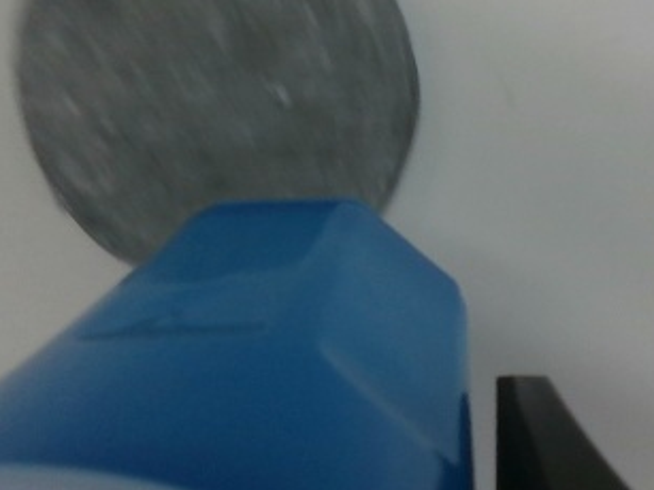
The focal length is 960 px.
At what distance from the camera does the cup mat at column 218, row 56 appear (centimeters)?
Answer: 20.6 cm
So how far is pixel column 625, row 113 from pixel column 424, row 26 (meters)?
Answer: 0.045 m
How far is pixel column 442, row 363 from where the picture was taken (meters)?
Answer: 0.200 m
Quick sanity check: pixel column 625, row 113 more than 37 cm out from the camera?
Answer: no
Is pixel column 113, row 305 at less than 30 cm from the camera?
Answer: yes
